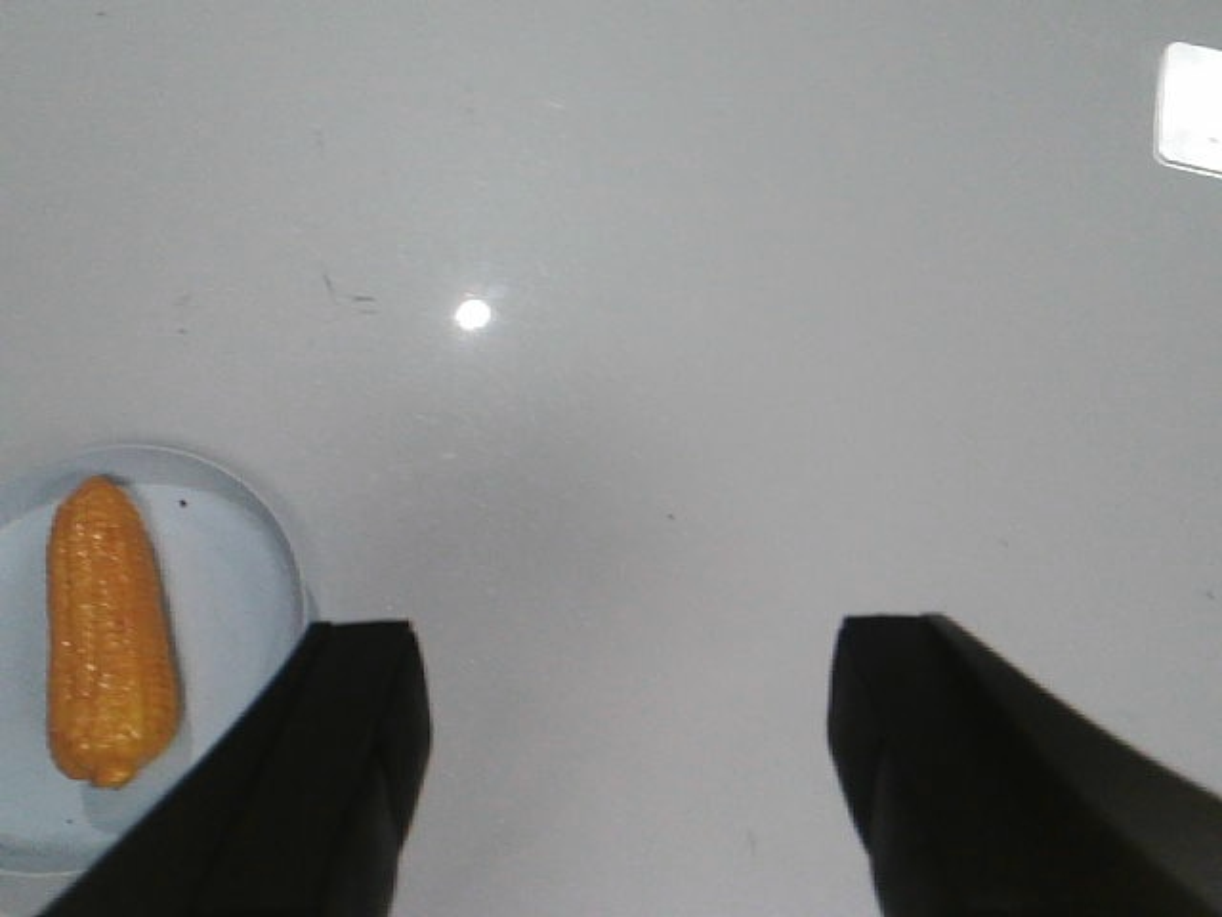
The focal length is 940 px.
Suppose the planner mirrors the frame horizontally. Which side, right or left, holds the plate seen at (235, 597)? -> Right.
In a horizontally flipped, selfie-style version of this photo, is the plate seen at (235, 597) on the left or right? -> Right.
If the corn were knocked straight sideways toward the farther of the photo's left and right edges, which edge would it head for, right or left? -> Right.
